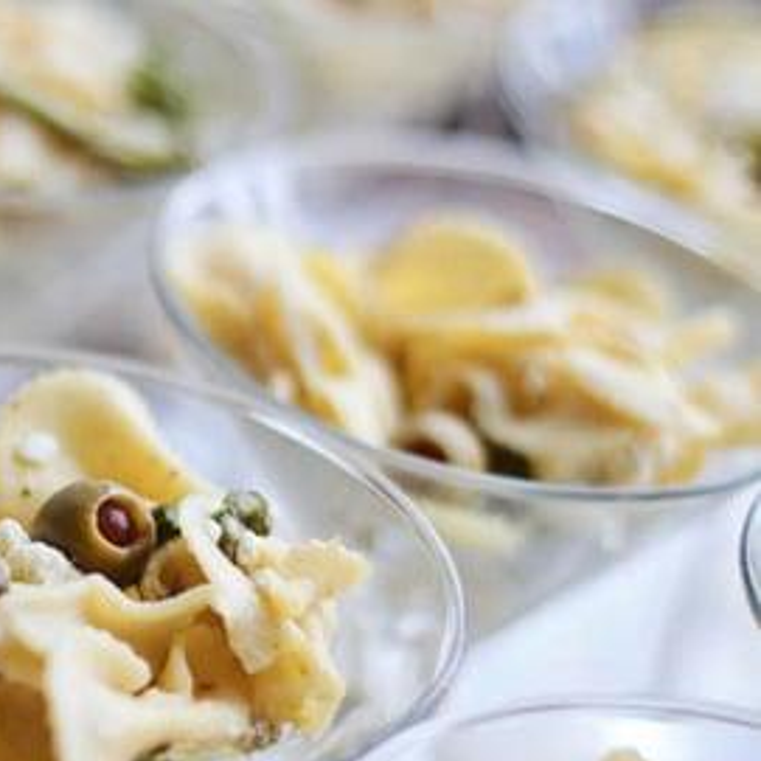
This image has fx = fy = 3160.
Prompt: Depth estimate for the yellow pasta piece @ x=80, y=442, please.
(A) 237 millimetres
(B) 904 millimetres
(C) 463 millimetres
Response: C

Prompt: Depth estimate for the olive with red center @ x=99, y=529, please.
(A) 1485 millimetres
(B) 2728 millimetres
(C) 809 millimetres
(D) 440 millimetres
Response: D

Prompt: Depth estimate for the point at x=296, y=279, please.
(A) 530 millimetres
(B) 2226 millimetres
(C) 1087 millimetres
(D) 4561 millimetres
Response: A

